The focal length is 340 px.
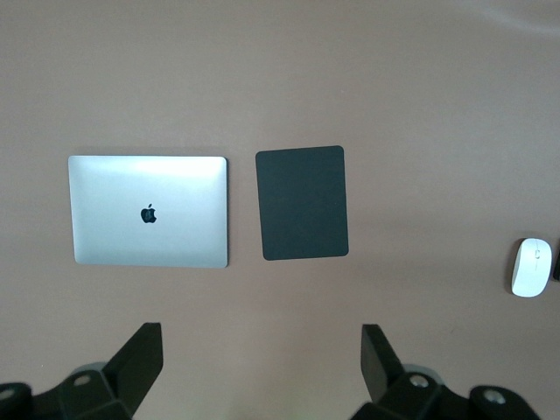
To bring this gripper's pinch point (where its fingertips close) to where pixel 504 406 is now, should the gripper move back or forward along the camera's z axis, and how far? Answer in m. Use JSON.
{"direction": "back", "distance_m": 0.073}

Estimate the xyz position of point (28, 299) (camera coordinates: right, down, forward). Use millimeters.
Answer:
(-516, 174, 682)

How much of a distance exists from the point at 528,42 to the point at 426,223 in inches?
14.24

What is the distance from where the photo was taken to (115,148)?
639mm

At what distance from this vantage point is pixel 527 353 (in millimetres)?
660

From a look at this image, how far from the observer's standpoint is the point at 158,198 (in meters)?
0.64

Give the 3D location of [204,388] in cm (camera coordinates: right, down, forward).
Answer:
(-16.1, 35.8, 69.2)

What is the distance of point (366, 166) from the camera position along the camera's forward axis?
0.63 meters

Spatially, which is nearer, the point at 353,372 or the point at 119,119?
the point at 119,119

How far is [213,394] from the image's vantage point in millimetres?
693

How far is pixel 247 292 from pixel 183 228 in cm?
17.5

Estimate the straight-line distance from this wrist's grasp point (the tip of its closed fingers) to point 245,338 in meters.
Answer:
0.55

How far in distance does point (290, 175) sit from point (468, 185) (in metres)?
0.33

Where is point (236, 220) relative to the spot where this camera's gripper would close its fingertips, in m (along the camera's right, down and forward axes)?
(-0.077, -0.050, 0.484)

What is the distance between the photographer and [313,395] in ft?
2.25

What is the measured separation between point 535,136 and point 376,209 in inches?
12.33

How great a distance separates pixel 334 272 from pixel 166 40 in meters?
0.53

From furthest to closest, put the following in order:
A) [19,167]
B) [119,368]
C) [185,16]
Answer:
[19,167] > [185,16] > [119,368]

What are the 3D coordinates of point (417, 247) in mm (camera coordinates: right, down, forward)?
(256, 63, 642)

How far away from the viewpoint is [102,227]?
2.144ft

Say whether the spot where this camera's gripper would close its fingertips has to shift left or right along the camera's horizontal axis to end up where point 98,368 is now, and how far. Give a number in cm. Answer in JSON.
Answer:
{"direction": "left", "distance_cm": 5.3}

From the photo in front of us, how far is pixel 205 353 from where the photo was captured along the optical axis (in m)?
0.68

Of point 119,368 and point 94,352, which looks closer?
point 119,368

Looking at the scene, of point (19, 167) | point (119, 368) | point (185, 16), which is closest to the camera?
point (119, 368)

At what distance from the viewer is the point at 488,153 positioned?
618 mm

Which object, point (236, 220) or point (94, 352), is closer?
point (236, 220)

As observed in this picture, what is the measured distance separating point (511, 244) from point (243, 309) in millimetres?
527
